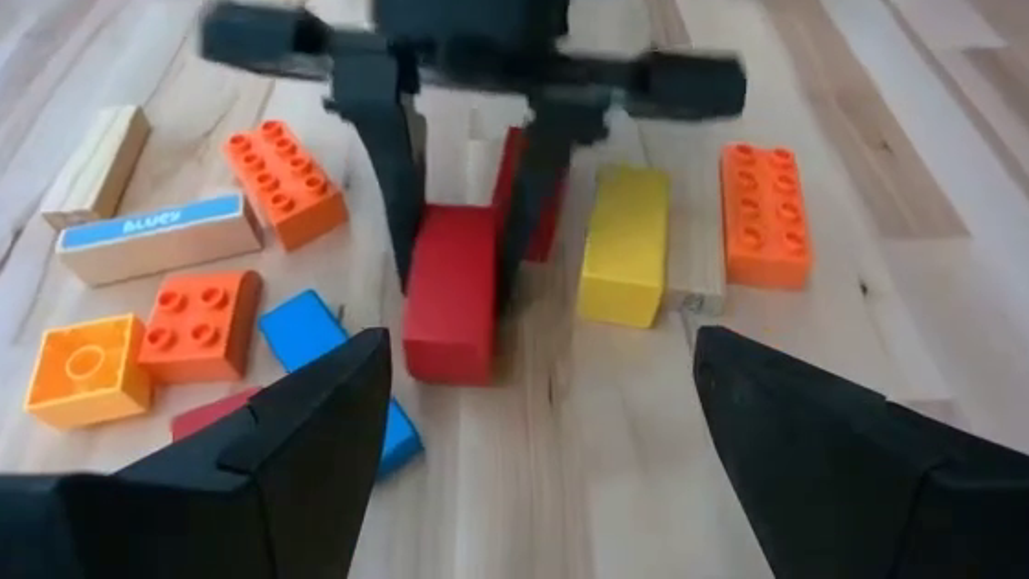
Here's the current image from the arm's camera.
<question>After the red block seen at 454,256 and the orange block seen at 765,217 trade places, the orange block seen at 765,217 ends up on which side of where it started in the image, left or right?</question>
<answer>Left</answer>
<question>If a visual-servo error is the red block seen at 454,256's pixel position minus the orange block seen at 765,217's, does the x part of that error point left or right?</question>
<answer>Left</answer>
